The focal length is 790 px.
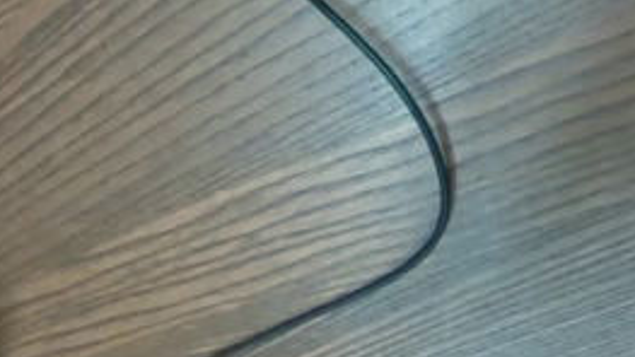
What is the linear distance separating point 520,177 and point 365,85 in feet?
0.253

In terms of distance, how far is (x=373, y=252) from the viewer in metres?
0.361

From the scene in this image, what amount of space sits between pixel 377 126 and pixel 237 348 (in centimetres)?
13.5

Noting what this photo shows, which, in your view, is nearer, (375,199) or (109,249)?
(375,199)

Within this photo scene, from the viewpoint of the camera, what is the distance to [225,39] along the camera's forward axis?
1.162 feet

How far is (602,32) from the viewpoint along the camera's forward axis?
1.021ft

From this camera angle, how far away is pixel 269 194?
367mm

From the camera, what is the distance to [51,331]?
0.422 m

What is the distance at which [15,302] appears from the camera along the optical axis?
42.3cm

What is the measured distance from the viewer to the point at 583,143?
324 millimetres

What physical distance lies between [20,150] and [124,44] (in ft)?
0.272

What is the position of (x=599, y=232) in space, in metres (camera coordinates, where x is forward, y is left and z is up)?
(0.331, -0.120, -0.023)

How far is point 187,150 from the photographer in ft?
1.224

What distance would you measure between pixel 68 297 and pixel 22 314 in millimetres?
32

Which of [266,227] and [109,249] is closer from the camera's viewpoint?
[266,227]

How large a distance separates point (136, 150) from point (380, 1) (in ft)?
0.456

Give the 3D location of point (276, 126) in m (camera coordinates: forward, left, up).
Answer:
(0.358, 0.019, 0.024)

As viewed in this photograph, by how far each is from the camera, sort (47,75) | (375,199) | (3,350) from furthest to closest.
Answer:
(3,350)
(47,75)
(375,199)

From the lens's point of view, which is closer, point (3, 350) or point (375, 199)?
point (375, 199)

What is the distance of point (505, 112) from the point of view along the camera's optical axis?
32.9cm

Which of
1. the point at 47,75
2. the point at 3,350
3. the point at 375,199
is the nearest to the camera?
the point at 375,199

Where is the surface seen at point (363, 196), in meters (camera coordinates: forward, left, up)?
(0.355, -0.021, -0.008)

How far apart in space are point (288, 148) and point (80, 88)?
0.108 meters
